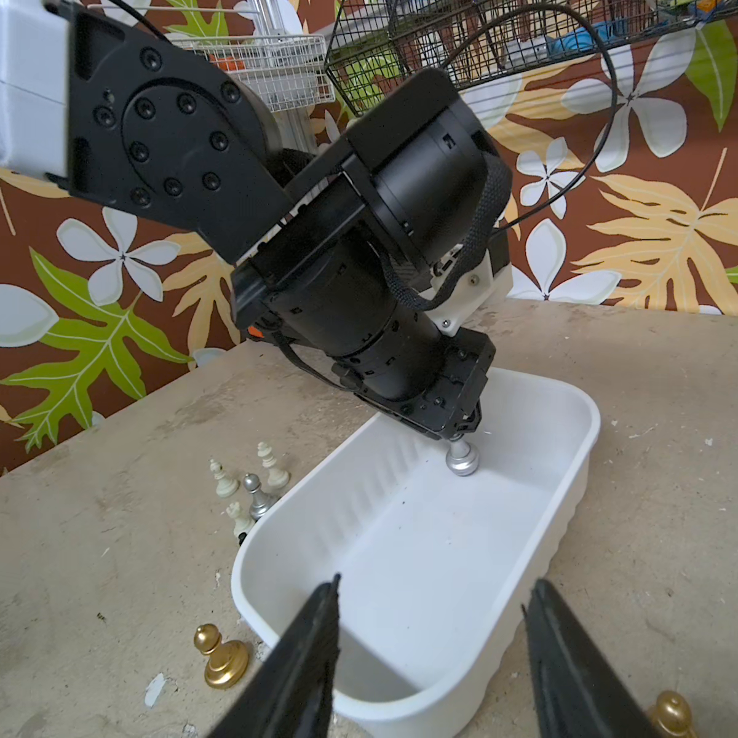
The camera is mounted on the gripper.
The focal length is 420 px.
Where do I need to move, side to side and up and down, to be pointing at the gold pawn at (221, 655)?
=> 12.9 cm to the left, 17.3 cm down
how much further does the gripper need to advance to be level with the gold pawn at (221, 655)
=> around 9.0 cm
